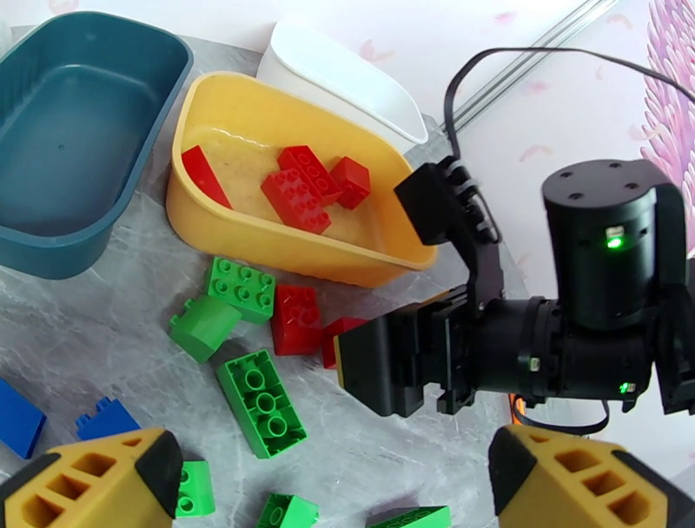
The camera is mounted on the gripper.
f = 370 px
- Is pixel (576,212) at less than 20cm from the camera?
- Yes
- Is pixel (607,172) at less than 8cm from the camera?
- No
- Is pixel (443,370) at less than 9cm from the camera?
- No
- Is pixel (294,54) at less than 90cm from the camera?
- Yes
